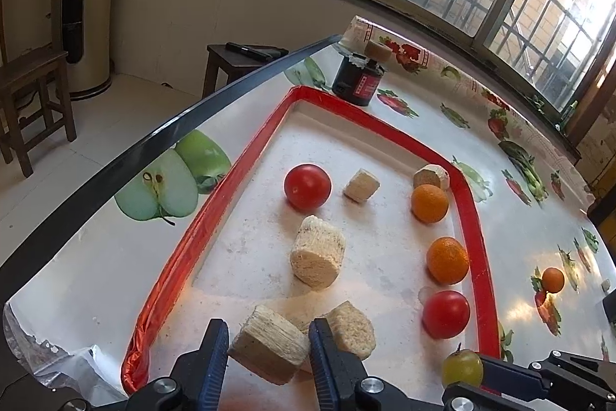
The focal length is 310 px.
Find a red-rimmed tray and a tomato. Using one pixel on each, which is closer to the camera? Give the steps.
Red-rimmed tray: at (195, 289), depth ≈ 15.3 cm
Tomato: at (308, 186), depth ≈ 19.1 cm
Comparison: 15.3 < 19.1
Closer to the camera: red-rimmed tray
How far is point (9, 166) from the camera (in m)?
1.03
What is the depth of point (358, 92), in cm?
34.7
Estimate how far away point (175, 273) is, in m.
0.13
